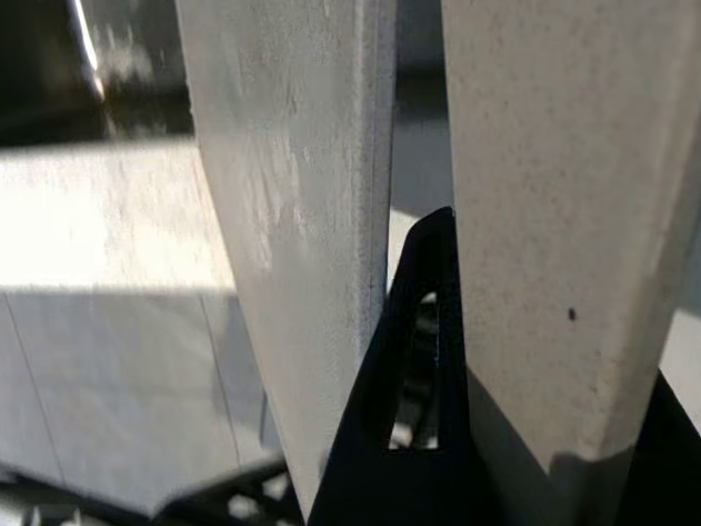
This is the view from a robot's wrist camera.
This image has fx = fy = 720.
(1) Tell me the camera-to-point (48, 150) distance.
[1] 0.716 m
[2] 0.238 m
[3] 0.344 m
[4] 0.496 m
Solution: 4
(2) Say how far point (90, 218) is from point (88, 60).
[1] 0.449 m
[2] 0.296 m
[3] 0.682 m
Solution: 2
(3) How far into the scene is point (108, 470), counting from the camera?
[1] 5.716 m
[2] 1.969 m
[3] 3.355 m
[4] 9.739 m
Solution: 2
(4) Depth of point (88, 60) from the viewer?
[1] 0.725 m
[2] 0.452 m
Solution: 1
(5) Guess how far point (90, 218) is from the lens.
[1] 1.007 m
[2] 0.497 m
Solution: 2
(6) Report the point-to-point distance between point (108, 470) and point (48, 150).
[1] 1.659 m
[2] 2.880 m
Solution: 1
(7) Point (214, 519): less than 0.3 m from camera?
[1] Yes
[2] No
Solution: 2
